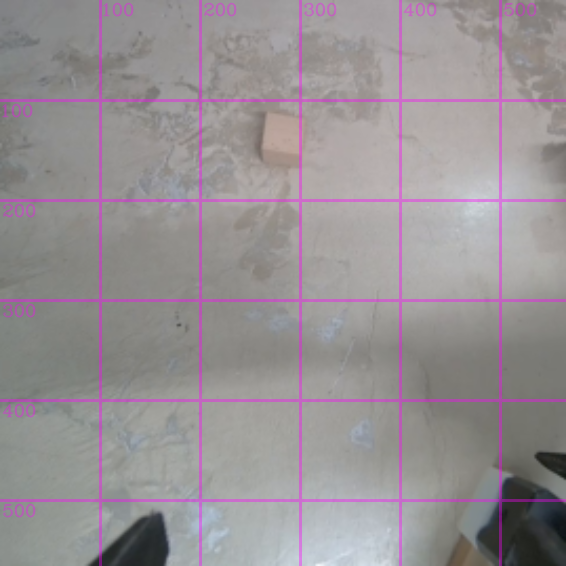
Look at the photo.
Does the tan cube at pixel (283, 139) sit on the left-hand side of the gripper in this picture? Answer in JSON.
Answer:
{"estimate": true}
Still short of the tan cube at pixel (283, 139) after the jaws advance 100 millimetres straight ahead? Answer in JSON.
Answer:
{"estimate": true}
